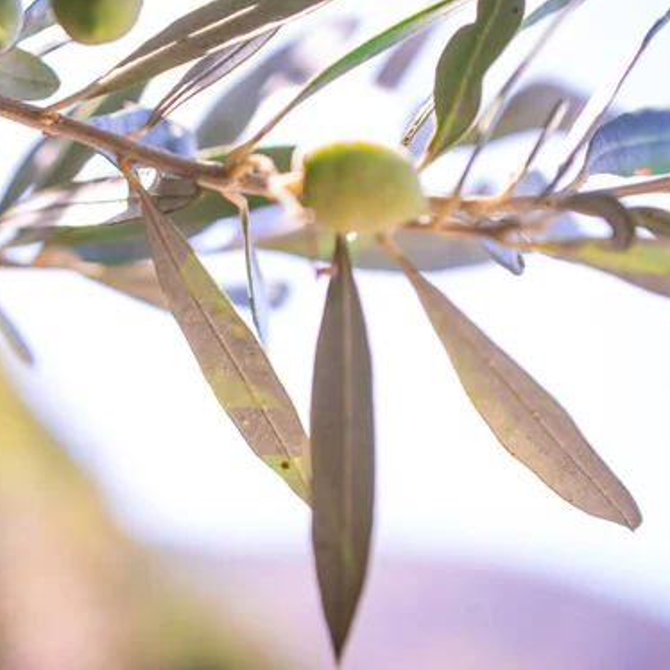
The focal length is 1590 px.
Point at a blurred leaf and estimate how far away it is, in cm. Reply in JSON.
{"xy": [343, 448], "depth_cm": 24.0}
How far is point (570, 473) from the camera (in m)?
0.25
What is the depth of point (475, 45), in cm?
25.3
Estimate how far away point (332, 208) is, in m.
0.23
